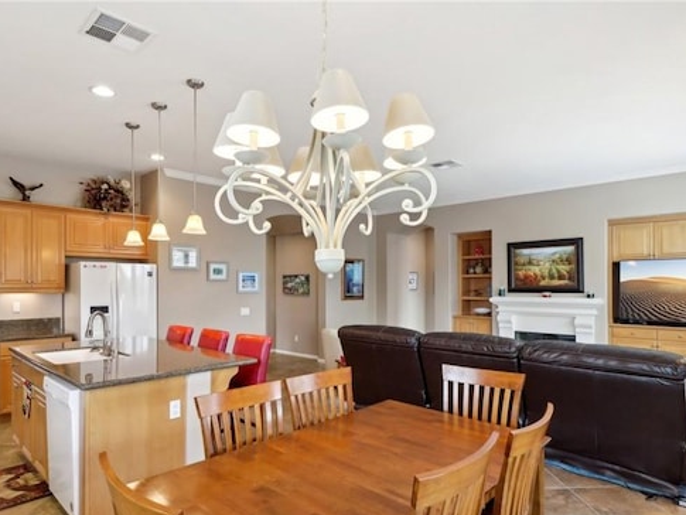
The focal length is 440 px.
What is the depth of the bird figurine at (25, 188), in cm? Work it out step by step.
Endpoints: (8, 177), (44, 184)
Actual size ~ 41.4 cm
Size in pixels = sqrt((44 - 8)**2 + (184 - 177)**2) = 37 px
Distance from the camera = focal length * actual size / size in pixels = 440 * 41.4 / 37 = 492.3 cm
